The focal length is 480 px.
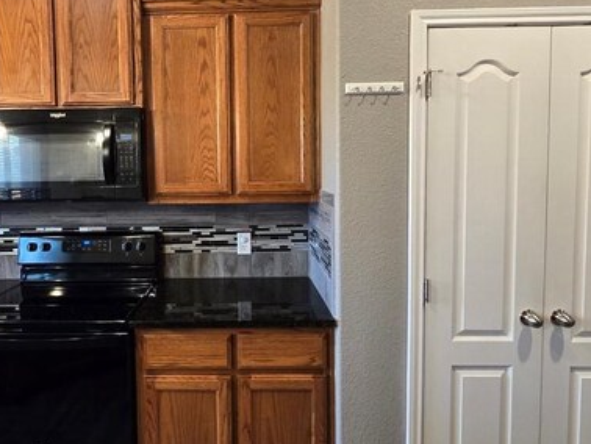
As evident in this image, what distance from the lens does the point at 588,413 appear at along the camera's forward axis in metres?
2.13

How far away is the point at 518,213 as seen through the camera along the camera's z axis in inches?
78.7

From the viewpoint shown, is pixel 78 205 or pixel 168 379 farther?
pixel 78 205

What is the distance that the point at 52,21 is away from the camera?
2.03 metres

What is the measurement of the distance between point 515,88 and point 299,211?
1.19 metres

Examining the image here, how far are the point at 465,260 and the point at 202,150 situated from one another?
4.03 ft

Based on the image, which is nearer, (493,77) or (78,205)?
(493,77)

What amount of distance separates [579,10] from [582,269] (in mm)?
988

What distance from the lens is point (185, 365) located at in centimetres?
197

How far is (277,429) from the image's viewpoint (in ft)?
6.66

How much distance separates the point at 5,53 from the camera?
203cm

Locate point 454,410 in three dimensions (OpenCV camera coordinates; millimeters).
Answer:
(616, 748, 2069)

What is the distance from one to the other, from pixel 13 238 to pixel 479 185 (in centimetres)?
235

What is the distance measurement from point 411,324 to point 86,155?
1580 mm

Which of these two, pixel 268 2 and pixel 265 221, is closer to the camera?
pixel 268 2

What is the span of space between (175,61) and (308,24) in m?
0.64

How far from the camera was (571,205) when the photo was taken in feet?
6.61

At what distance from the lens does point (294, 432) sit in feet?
6.69

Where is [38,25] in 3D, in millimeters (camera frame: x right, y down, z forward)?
(-1174, -896, 2024)

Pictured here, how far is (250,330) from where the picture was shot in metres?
1.98

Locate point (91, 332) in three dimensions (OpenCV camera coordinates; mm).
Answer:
(-832, 446, 1883)
